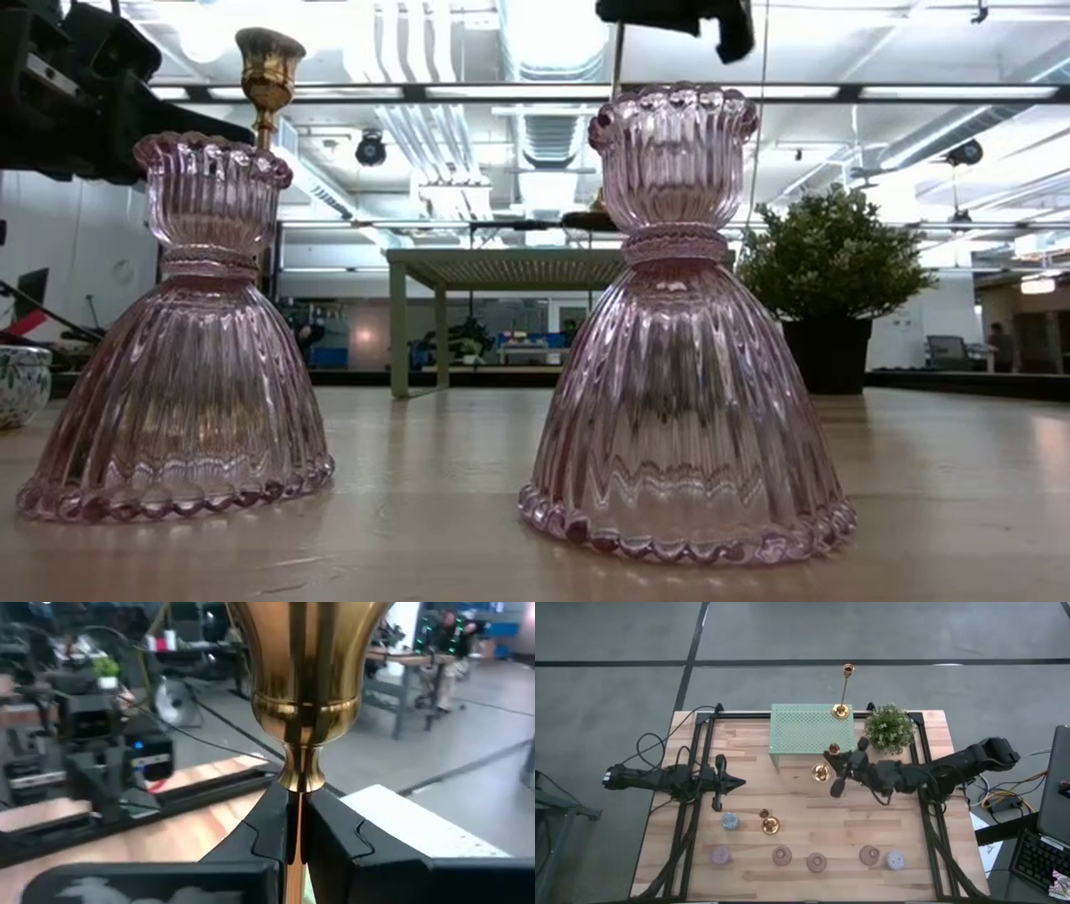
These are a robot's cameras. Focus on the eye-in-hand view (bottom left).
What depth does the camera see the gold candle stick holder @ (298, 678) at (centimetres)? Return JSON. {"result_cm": 7.5}
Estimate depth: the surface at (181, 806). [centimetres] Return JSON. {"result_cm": 62.7}
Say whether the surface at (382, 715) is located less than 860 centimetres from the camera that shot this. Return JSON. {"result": true}
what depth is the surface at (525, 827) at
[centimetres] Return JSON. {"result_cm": 193.0}
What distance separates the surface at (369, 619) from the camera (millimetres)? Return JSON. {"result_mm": 70}
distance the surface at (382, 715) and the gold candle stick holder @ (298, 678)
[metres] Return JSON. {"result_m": 4.151}
